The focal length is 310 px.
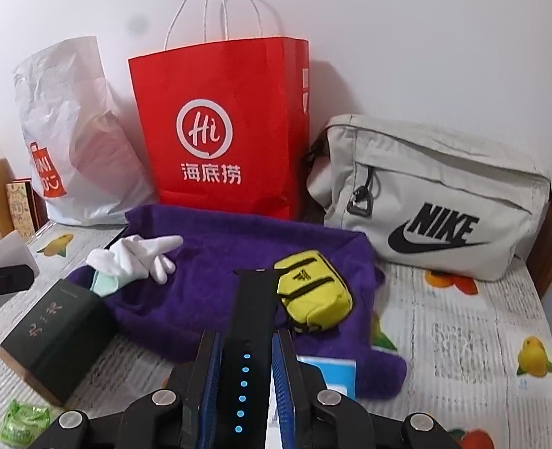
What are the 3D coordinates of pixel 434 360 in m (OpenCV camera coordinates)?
(0.168, 0.133, 0.264)

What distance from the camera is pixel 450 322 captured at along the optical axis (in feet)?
0.997

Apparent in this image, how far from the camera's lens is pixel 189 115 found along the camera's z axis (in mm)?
380

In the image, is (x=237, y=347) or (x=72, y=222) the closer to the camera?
(x=237, y=347)

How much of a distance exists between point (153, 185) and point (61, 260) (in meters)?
0.202

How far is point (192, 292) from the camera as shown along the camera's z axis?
34.3 cm

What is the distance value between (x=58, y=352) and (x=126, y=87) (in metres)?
0.489

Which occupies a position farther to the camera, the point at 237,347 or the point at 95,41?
the point at 95,41

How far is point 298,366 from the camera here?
0.297 feet

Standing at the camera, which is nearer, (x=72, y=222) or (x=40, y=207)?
(x=72, y=222)

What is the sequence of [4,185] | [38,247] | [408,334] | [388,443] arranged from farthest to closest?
[4,185] → [38,247] → [408,334] → [388,443]

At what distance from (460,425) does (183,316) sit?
30.9cm

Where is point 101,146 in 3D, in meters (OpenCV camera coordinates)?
(-0.263, -0.128, 0.406)

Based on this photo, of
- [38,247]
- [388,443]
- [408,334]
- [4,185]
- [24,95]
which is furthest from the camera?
[4,185]

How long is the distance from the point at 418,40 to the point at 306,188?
0.297 meters

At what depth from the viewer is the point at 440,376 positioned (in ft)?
0.810

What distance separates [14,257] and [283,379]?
7.96 inches

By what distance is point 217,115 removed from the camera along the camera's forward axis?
0.371 m

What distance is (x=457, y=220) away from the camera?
1.083 feet

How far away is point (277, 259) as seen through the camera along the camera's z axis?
389 millimetres

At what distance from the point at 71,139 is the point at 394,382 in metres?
0.496

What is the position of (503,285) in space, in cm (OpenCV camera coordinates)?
(33.7, 7.5, 35.3)

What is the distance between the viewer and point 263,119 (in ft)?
1.181
